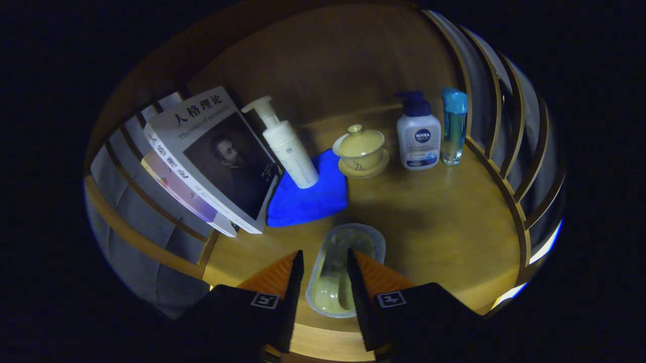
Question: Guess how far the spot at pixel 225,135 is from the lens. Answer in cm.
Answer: 20.5 centimetres.

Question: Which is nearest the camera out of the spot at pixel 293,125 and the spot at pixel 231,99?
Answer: Closer: the spot at pixel 231,99

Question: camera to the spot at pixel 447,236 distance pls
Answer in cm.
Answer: Approximately 15.1 centimetres.

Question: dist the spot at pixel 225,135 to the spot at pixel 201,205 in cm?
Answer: ~13.2 centimetres

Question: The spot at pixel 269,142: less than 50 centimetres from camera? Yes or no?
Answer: yes

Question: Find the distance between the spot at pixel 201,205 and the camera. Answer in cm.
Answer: It's 20.8 centimetres away.

